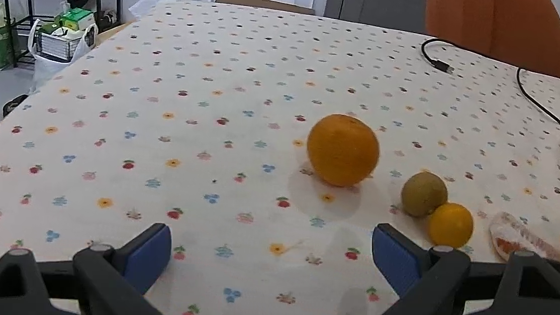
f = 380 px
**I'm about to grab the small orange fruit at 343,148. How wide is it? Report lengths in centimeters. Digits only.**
4.1

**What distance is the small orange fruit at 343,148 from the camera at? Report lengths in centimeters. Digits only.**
19.8

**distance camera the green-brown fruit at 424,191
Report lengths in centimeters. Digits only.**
19.2

